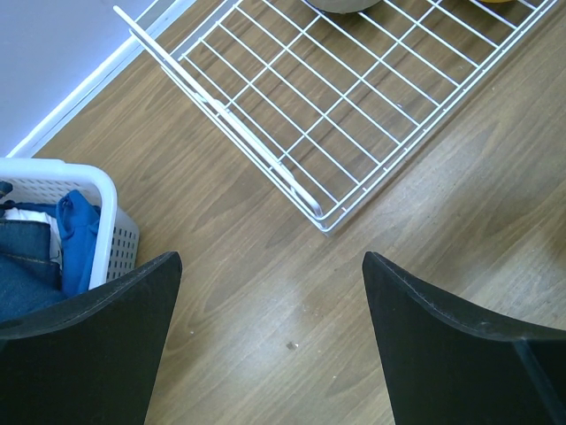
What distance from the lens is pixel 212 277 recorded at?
37.6 centimetres

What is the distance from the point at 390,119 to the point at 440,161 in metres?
0.070

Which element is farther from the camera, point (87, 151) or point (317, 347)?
point (87, 151)

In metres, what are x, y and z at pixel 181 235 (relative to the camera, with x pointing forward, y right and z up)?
(0.392, -0.117, -0.022)

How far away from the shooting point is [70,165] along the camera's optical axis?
0.309m

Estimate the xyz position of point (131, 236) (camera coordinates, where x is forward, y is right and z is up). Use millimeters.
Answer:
(366, -163, -21)

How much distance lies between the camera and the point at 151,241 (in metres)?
0.397

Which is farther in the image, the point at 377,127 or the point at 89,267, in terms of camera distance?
the point at 377,127

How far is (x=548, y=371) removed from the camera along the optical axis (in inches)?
1.94

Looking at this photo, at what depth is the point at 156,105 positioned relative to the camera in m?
0.432

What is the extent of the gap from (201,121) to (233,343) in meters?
0.257

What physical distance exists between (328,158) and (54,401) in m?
0.339

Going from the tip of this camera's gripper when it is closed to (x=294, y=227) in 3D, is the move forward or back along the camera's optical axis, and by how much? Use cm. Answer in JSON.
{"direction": "forward", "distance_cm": 22.2}

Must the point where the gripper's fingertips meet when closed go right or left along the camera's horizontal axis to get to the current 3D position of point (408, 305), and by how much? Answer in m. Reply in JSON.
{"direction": "right", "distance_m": 0.041}

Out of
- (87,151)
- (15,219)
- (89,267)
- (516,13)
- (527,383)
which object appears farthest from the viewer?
(87,151)

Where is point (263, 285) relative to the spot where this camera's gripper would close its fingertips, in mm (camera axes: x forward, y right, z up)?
(216, -17, -54)

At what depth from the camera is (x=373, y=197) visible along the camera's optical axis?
1.189ft

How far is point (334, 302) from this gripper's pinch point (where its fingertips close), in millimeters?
218

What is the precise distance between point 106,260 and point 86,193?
87 mm

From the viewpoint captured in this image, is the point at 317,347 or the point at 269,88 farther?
the point at 269,88

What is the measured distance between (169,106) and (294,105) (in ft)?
0.516

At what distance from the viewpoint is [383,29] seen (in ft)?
1.290

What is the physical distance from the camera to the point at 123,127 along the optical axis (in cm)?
43.5

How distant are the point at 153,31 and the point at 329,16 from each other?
0.768ft

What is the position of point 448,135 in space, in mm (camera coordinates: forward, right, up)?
(360, 171, 85)

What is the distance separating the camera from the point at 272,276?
0.365m

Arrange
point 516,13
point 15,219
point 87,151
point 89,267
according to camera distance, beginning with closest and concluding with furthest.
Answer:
point 89,267
point 15,219
point 516,13
point 87,151
